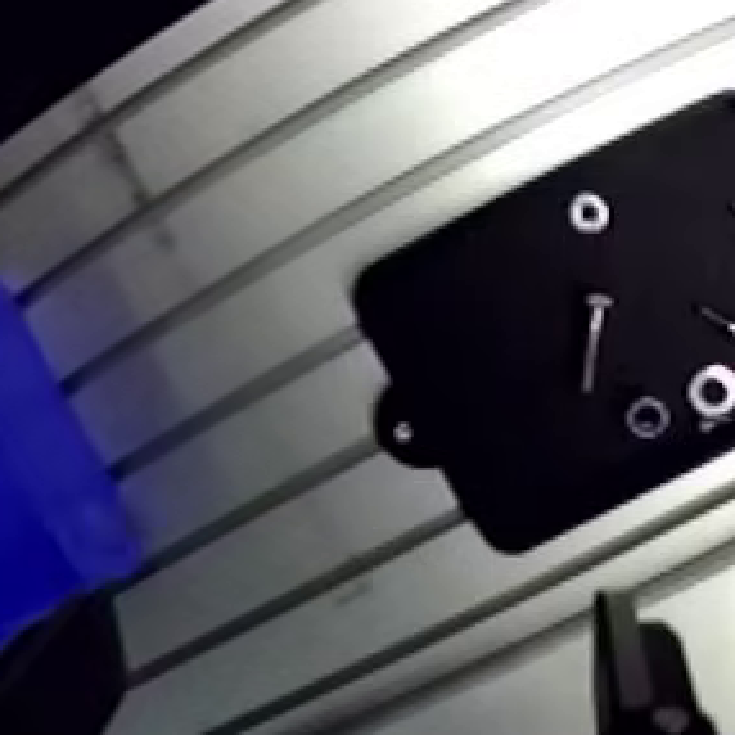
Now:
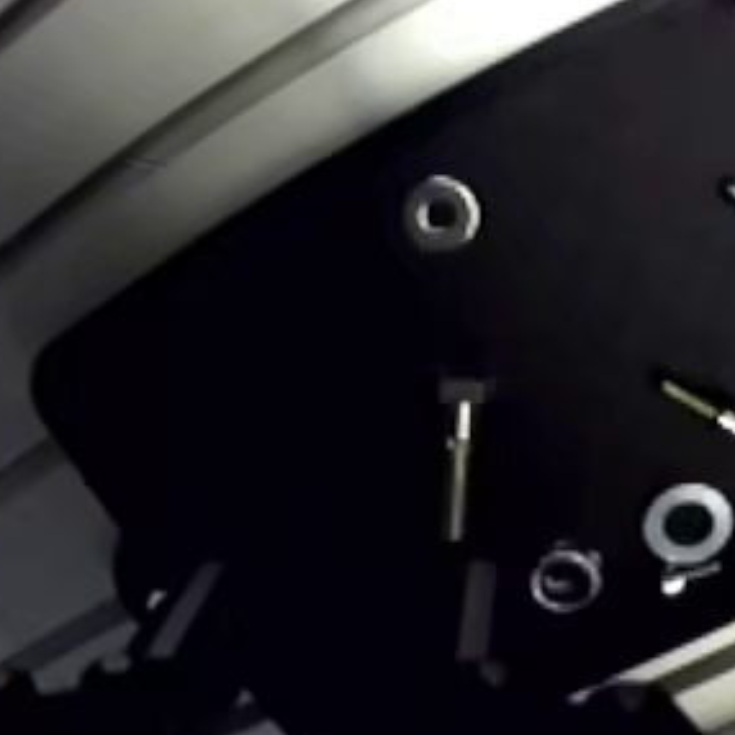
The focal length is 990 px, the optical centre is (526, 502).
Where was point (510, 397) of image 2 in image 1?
[618, 311]
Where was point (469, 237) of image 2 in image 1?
[603, 226]
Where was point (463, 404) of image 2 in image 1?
[598, 308]
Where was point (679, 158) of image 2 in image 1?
[707, 189]
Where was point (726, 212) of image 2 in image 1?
[730, 217]
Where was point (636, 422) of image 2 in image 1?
[684, 331]
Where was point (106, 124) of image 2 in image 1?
[405, 153]
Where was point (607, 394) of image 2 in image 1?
[670, 314]
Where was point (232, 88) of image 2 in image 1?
[475, 141]
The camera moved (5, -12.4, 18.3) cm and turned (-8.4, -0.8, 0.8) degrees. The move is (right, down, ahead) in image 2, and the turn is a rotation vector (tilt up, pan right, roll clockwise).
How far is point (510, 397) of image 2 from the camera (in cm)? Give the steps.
Match in image 1: (618, 311)
Lens distortion: small
Without the rotation = (618, 311) rotated by (8.4, 0.8, -0.8) degrees = (632, 153)
Parallax in y = 153 - 397 = -244 px
Pixels from centre = 153 - 502 = -349 px
Depth = (focal length * move down - pixels from centre * move ahead) / parallax = (990 * (-12.4) - (-349) * 18.3) / (-244) = (-12276 - (-6386.7)) / (-244) = -5889.3 / (-244) = 24.1 cm
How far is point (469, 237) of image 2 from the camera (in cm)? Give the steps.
Match in image 1: (603, 226)
Lens distortion: too large to triangulate
Depth ~ 22.2 cm
